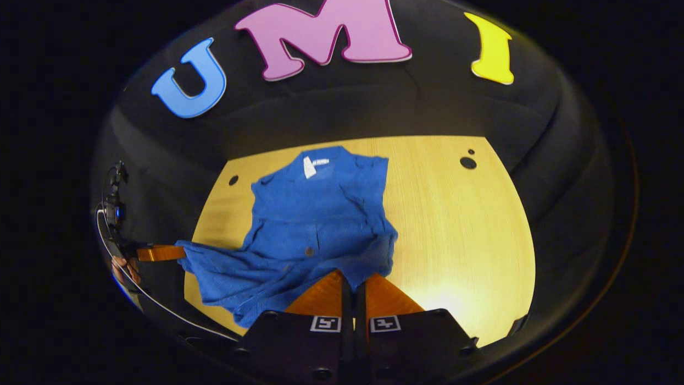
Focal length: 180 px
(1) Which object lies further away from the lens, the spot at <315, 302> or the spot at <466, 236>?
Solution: The spot at <466, 236>
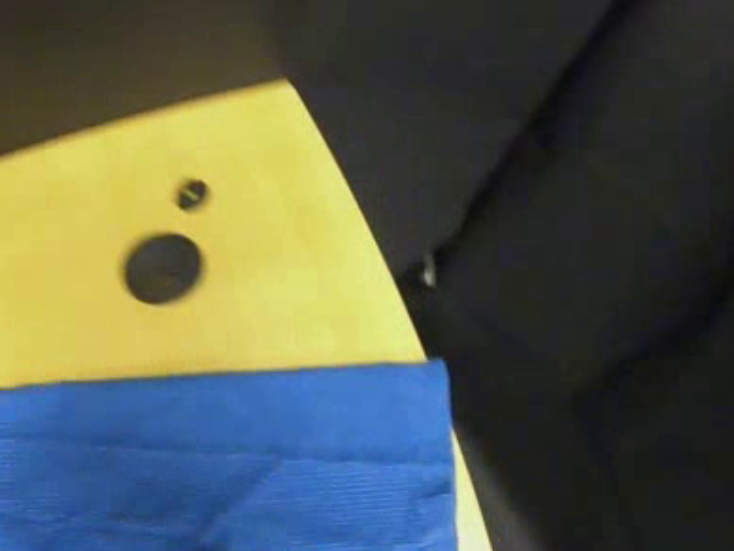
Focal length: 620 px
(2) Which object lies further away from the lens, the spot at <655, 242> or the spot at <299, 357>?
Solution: The spot at <655, 242>
